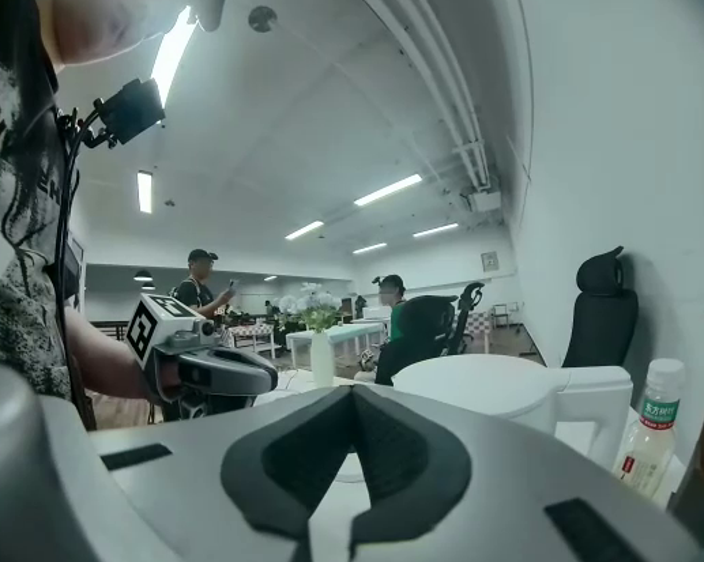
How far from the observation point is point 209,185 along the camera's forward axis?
346.2 centimetres

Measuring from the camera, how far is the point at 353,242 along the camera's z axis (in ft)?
19.12

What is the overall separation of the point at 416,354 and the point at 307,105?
309.8 cm

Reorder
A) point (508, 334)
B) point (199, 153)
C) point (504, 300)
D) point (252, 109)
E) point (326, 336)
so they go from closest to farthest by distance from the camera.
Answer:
point (326, 336) → point (252, 109) → point (199, 153) → point (508, 334) → point (504, 300)

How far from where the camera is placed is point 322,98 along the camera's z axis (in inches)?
83.42

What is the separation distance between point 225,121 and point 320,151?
1.56 metres

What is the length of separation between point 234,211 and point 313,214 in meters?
2.04

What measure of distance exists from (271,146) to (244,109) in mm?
795

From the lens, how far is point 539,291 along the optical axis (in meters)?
2.29

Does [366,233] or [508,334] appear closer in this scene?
[508,334]

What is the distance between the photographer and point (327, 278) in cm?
574.2

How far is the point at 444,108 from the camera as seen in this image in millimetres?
1493

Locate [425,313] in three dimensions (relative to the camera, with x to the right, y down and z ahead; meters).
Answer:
(0.284, 0.126, 0.763)

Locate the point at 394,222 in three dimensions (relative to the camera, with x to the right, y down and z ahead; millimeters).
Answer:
(1199, -1665, 5649)

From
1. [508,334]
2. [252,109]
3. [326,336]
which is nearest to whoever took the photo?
[326,336]

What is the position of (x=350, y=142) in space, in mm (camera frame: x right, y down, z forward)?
(-22, -2257, 2964)

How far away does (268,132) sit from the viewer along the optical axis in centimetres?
254.9

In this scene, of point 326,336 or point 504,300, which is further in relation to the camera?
point 504,300

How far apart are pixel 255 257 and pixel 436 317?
5.19m

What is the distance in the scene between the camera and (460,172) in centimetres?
346.7

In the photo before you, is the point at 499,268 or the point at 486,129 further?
the point at 499,268

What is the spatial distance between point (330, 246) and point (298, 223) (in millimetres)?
1149

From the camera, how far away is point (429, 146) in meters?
2.99
